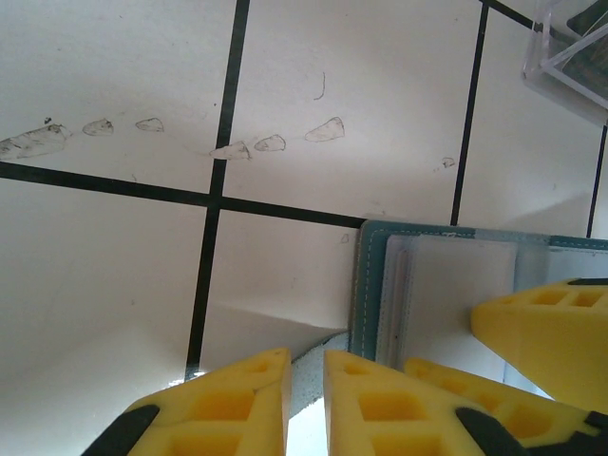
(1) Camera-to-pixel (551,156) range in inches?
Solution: Pixel (551,156) sits about 7.1 inches away.
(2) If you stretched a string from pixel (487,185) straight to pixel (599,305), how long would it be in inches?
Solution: Around 2.6 inches, point to point.
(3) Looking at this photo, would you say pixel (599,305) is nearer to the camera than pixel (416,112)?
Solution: yes
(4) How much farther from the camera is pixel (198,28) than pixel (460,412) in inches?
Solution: The gap is 1.8 inches.
